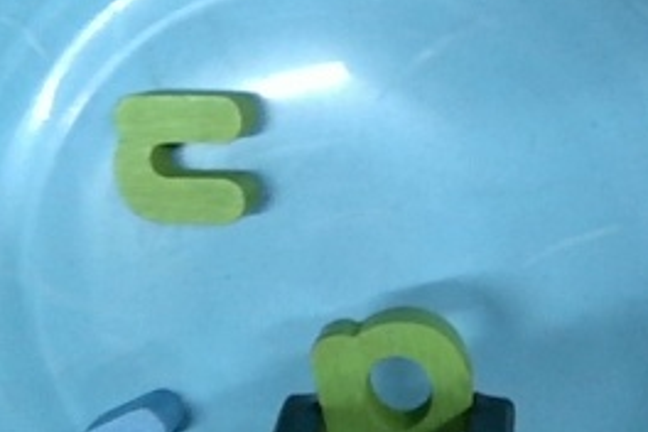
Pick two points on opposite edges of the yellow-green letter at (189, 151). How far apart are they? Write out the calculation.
True size ≈ 2.4 cm
Edge pixels: (189, 92), (189, 224)
Size in the image = 224 − 92 = 132 px
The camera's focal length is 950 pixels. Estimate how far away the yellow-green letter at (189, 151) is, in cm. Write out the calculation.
Distance from the camera = focal length × true size ÷ size in the image = 950 × 2.4 ÷ 132 = 17.3 cm
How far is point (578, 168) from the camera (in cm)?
17.0
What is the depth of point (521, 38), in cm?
16.7
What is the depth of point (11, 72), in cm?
17.5
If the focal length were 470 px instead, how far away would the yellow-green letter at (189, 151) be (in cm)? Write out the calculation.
Distance from the camera = focal length × true size ÷ size in the image = 470 × 2.4 ÷ 132 = 8.5 cm
